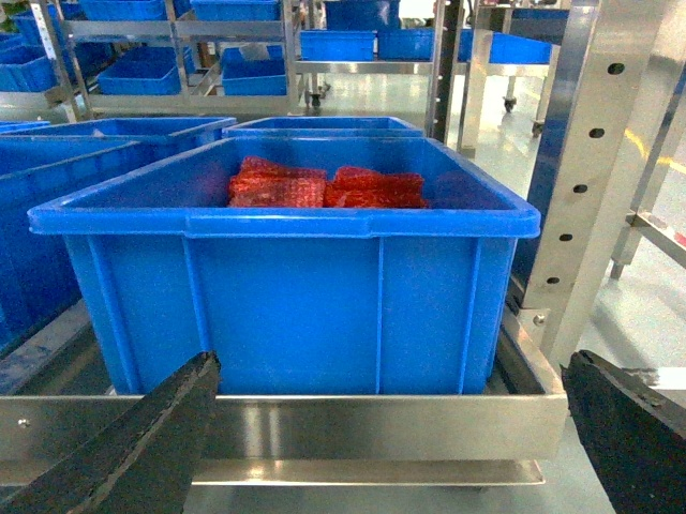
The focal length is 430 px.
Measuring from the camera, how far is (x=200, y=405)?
88 mm

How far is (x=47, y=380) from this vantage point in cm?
38.4

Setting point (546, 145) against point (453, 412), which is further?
point (546, 145)

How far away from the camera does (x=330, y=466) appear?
0.36 metres

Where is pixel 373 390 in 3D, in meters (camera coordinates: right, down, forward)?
(0.018, 0.101, 0.345)

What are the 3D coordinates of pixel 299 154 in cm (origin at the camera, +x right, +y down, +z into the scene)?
(-8.6, -18.5, 72.3)

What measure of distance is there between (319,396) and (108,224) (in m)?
0.19

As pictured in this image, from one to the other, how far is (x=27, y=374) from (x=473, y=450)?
379mm

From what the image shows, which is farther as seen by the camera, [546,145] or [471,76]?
[471,76]

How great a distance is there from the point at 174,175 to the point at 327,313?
289 millimetres

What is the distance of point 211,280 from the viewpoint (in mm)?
304

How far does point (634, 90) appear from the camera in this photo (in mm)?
335

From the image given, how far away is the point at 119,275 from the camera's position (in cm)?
30.5

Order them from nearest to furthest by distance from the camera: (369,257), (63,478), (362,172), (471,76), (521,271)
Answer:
1. (63,478)
2. (369,257)
3. (521,271)
4. (362,172)
5. (471,76)

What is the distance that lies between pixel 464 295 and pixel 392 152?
0.47 meters

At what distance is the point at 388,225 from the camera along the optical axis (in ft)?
0.91

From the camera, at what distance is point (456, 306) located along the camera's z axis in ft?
1.02
